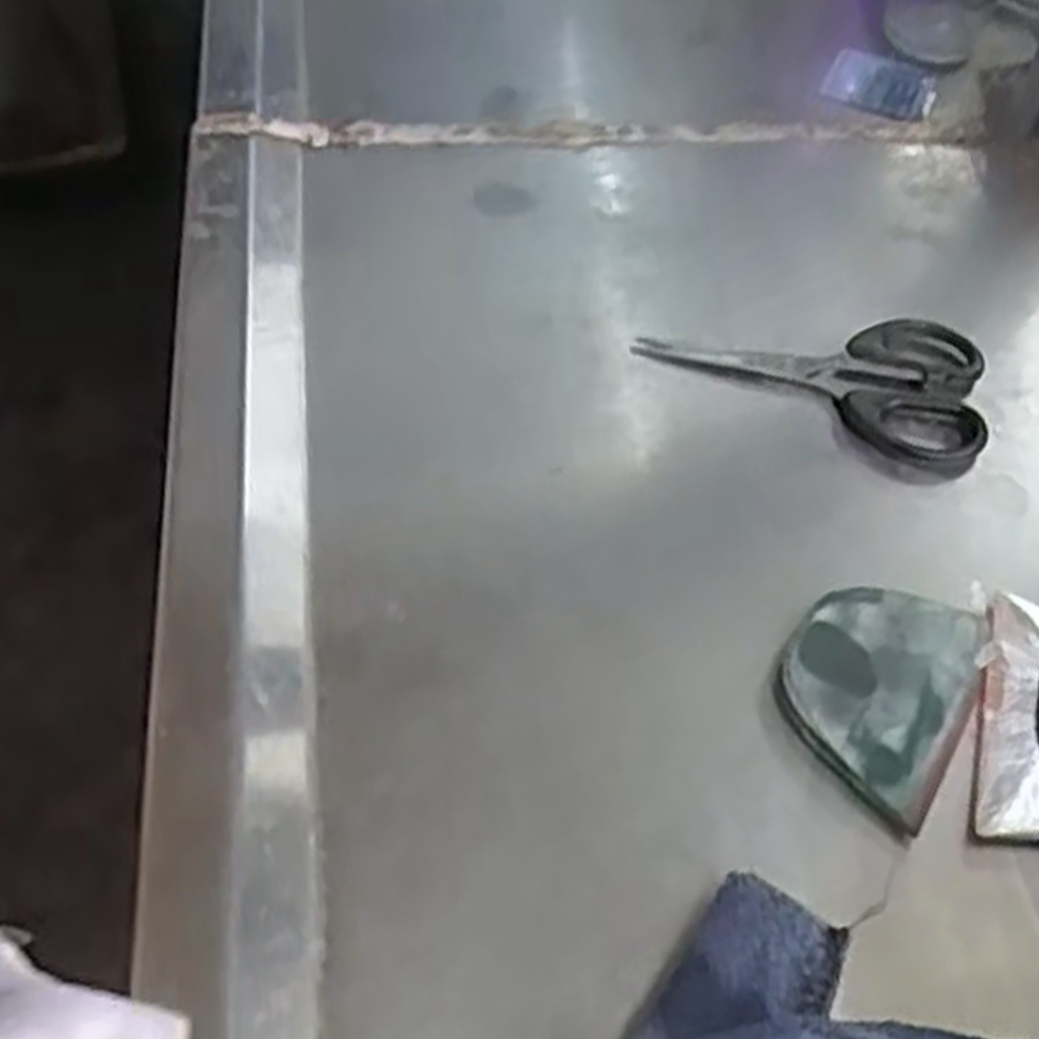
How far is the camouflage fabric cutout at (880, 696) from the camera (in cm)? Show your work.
Edges: (974, 611), (882, 819)
True span ≈ 7.1 cm
Apparent span = sqrt((974 - 882)^2 + (819 - 611)^2) = 227 px
Focal length ≈ 1260 px
Distance = focal length * true span / apparent span = 1260 * 7.1 / 227 = 39.4 cm
